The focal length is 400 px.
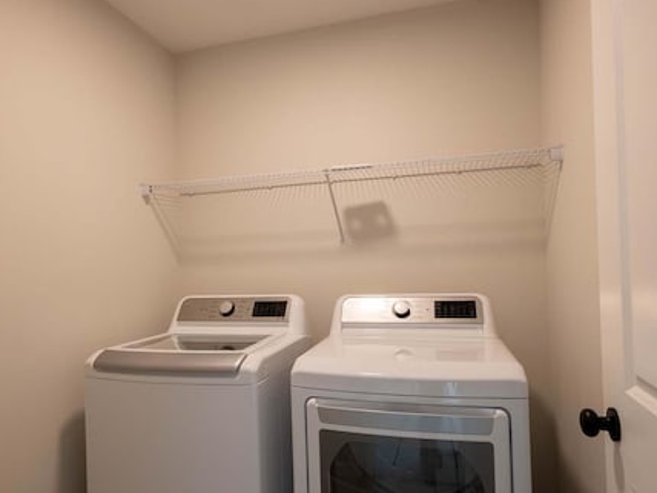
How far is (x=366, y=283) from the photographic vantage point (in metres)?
2.00

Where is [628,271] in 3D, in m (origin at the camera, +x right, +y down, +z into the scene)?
(0.53, 0.04, 0.75)

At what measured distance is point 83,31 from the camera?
5.39 ft

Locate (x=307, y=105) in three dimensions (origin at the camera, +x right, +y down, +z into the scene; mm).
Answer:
(-115, -725, 2097)

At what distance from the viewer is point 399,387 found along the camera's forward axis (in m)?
1.16

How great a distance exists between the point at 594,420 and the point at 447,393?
377mm

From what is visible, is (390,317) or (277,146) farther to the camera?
(277,146)

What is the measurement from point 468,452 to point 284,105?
1756mm

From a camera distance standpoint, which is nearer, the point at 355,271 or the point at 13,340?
the point at 13,340

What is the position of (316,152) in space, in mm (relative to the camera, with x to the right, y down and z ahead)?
(-67, -476, 2080)

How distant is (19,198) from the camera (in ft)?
4.32

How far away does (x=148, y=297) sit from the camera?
1942mm

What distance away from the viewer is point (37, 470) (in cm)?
133

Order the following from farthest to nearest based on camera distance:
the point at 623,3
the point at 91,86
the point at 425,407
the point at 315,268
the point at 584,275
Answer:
the point at 315,268, the point at 91,86, the point at 584,275, the point at 425,407, the point at 623,3

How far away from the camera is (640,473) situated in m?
0.72

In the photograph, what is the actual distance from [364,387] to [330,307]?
85cm

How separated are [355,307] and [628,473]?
1119 millimetres

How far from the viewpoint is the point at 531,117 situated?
1.89 metres

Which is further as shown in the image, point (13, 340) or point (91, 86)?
point (91, 86)

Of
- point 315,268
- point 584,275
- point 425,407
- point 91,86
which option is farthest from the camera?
point 315,268

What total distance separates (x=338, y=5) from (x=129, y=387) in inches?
73.6

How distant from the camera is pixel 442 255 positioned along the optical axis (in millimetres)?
1939

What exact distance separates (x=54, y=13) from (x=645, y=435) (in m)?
2.14
